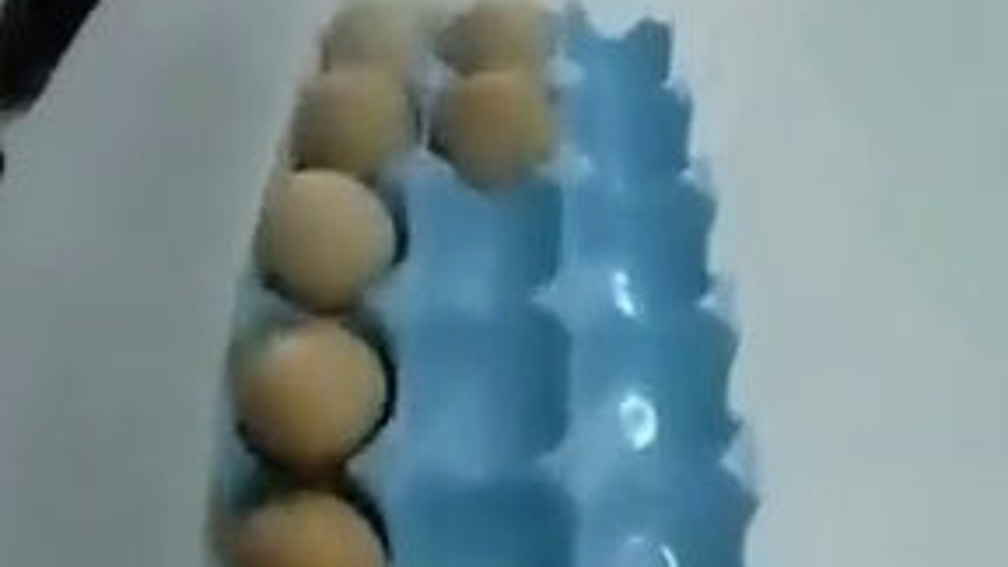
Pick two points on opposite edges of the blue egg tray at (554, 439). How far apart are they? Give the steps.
Actual size ~ 10.1 cm
Opposite edges: (371, 335), (731, 323)
Apparent size = sqrt((731 - 371)**2 + (335 - 323)**2) = 360 px
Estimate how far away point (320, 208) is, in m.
0.196
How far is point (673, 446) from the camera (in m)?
0.199
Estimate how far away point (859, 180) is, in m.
0.287
